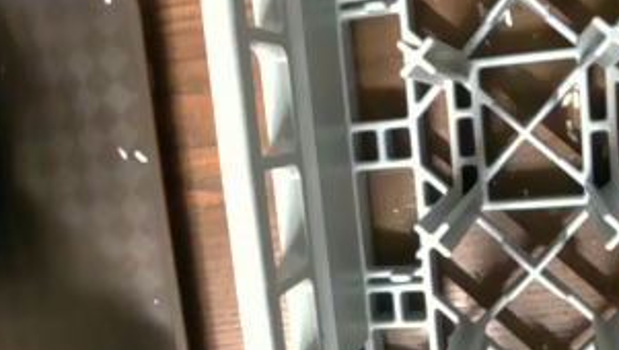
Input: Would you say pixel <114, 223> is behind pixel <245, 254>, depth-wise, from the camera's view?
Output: yes
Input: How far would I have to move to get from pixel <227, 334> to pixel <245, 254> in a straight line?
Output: I'd say 13.1 cm.
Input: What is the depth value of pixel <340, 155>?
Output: The camera is 26.4 cm from pixel <340, 155>.
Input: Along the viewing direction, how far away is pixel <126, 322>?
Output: 33.7 cm, roughly.
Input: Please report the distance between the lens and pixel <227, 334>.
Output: Approximately 31.9 cm.
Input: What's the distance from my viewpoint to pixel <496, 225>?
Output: About 26.0 cm.
